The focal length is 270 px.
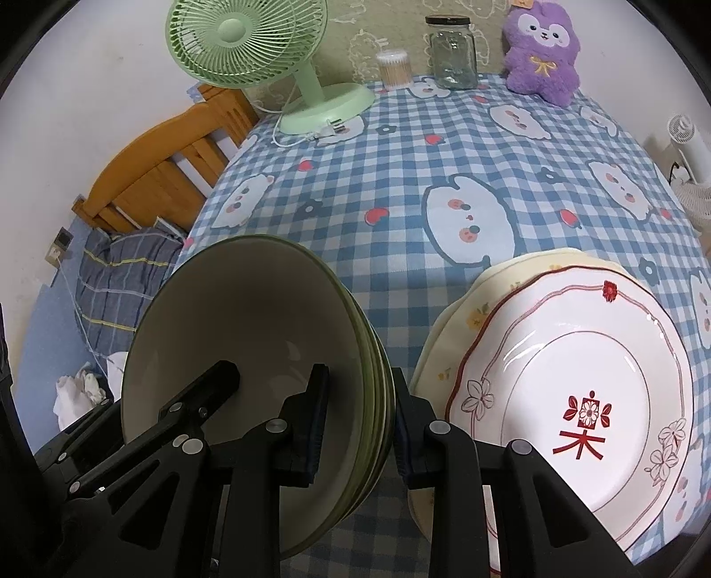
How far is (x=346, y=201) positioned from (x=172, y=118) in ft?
1.899

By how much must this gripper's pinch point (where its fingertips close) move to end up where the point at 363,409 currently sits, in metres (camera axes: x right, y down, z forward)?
(0.002, -0.008, -0.059)

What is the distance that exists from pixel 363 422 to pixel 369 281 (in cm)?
15.0

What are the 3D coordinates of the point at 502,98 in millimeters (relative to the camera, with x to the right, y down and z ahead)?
(234, -324, 287)

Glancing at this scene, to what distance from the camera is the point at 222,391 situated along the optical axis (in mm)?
122

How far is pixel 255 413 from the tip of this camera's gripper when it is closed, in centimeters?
5.8

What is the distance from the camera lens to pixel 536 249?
181mm

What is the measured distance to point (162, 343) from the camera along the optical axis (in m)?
0.116

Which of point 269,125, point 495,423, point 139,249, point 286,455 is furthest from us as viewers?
point 139,249

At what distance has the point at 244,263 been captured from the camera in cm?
11.2

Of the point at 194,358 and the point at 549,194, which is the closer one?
the point at 194,358

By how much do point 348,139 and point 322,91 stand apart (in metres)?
0.146

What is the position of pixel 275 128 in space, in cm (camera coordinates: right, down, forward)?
(-12.9, -29.4, 37.3)

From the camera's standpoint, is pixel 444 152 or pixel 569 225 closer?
pixel 569 225

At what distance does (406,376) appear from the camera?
6.82 inches

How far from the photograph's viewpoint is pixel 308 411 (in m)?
0.084

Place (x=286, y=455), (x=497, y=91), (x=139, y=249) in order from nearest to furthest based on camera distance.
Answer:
(x=286, y=455) < (x=497, y=91) < (x=139, y=249)

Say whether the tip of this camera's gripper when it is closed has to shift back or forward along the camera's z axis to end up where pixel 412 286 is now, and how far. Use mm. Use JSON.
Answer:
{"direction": "forward", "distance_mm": 70}

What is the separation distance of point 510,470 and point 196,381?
129 mm

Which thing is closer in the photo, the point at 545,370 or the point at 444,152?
the point at 545,370

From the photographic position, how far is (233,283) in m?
0.120

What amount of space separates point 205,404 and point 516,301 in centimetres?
15.8

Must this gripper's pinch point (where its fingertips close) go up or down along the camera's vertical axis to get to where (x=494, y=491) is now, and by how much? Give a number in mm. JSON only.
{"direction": "down", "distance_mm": 21}

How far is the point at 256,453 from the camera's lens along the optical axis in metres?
0.063

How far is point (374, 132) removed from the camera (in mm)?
306

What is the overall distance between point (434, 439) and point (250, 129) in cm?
63.3

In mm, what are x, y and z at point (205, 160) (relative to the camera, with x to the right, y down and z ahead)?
(-380, -372, 556)
